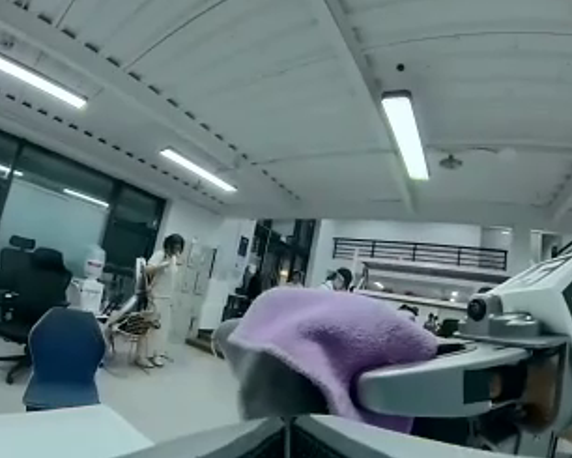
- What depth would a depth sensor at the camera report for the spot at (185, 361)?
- 374 centimetres
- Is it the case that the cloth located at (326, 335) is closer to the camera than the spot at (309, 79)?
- yes
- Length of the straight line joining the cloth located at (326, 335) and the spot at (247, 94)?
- 295 centimetres
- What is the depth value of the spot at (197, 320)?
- 484 centimetres
